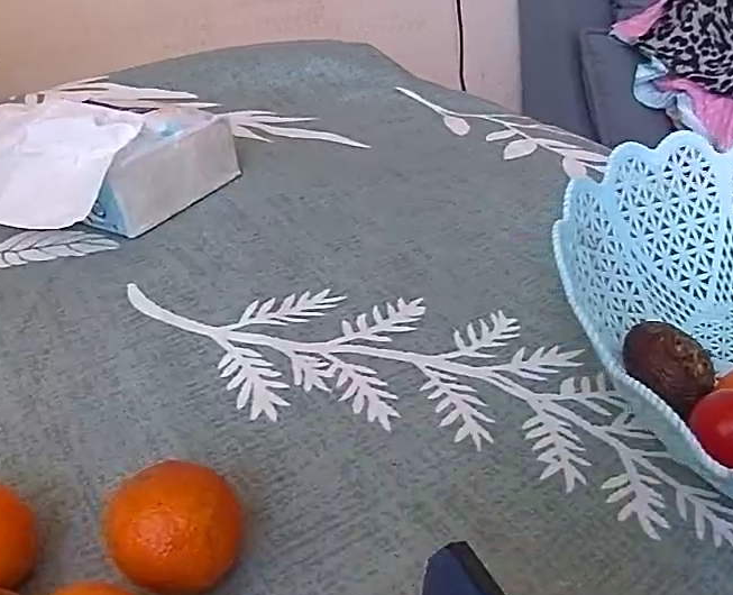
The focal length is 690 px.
Between the spot at (124, 111) and the spot at (558, 231), the one more in the foreground is the spot at (558, 231).
Relative to the camera, the spot at (98, 375) sits at a depth of 255 millimetres.
Along the depth axis, the spot at (170, 2) lies beyond the spot at (424, 454) by 838 millimetres.
In camera coordinates, the spot at (659, 284) has a depth of 287 millimetres.
The depth of the spot at (23, 208) is 315 millimetres.
